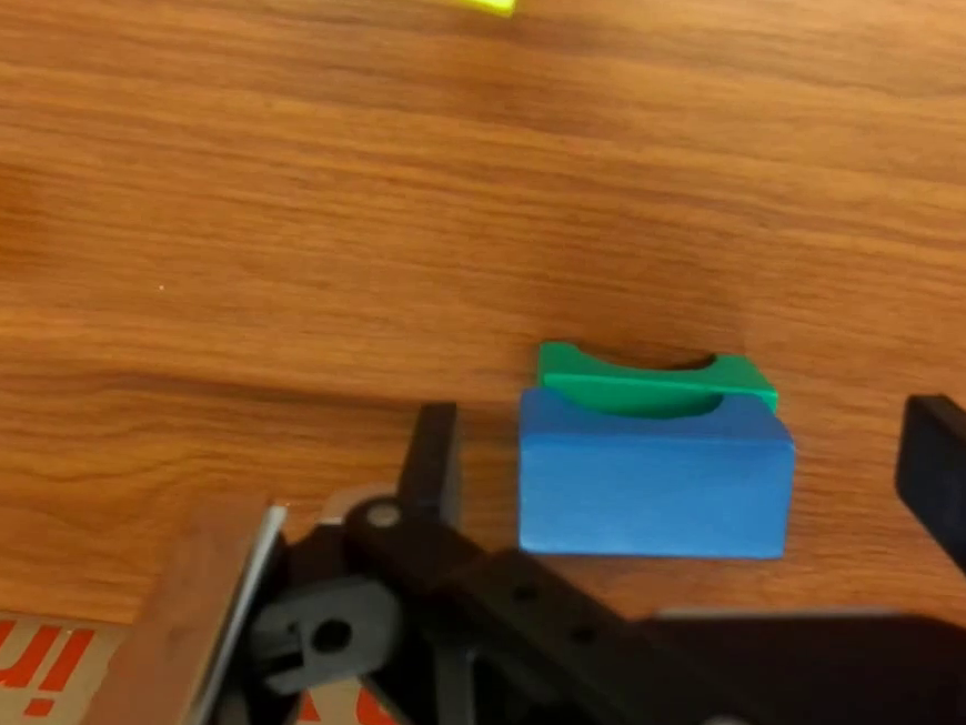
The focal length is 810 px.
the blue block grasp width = 3.4 cm
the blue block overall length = 6.5 cm
